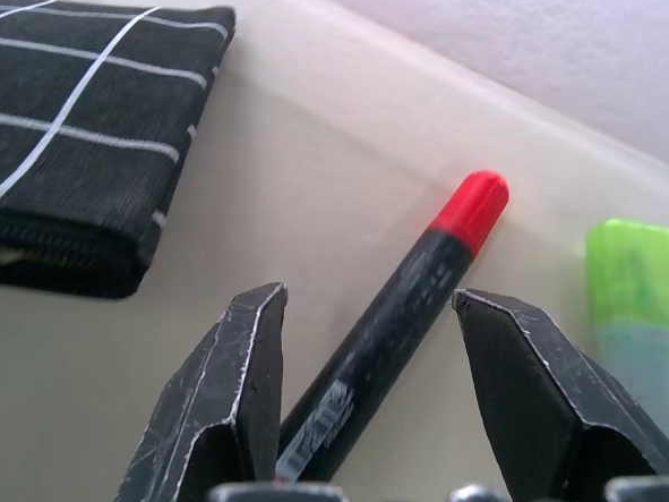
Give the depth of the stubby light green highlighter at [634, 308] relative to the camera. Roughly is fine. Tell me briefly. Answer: Depth: 13 cm.
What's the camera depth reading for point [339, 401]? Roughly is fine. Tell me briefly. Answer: It's about 12 cm away.
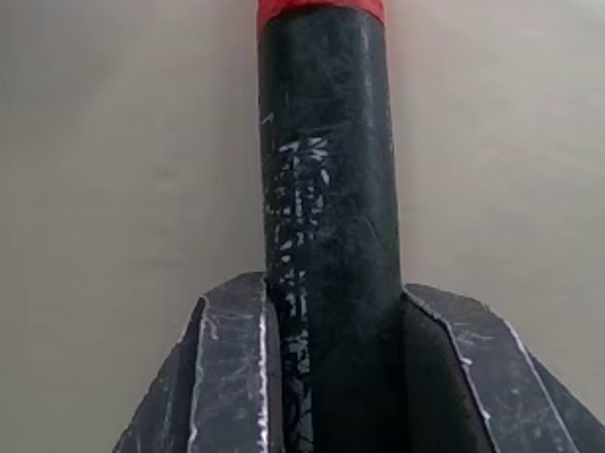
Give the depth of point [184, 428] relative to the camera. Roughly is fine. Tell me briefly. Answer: Depth: 7 cm.
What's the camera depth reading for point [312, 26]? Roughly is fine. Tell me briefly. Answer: It's about 10 cm away.
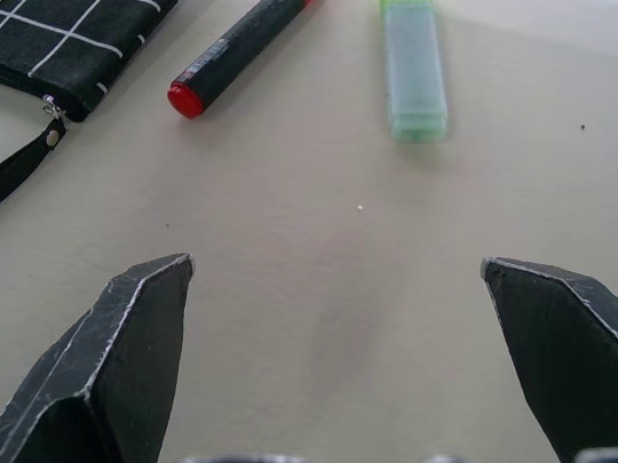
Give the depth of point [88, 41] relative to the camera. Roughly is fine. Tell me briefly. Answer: Depth: 22 cm.
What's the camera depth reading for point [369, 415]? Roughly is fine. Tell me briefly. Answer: It's about 15 cm away.
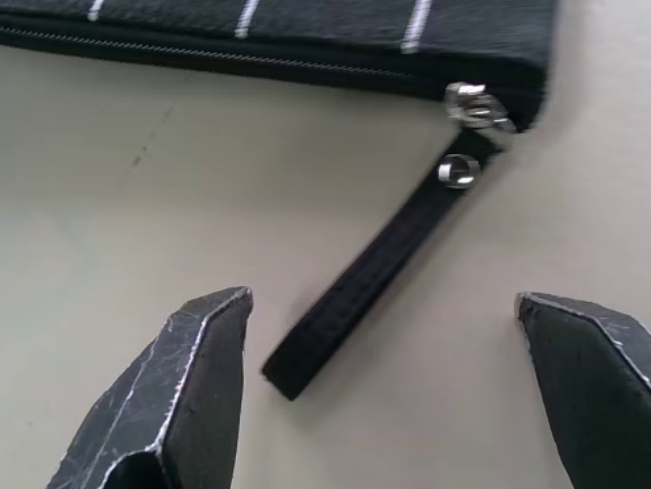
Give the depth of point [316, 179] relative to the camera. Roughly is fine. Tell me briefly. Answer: Depth: 13 cm.
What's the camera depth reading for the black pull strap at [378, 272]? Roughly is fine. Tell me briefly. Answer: It's about 12 cm away.
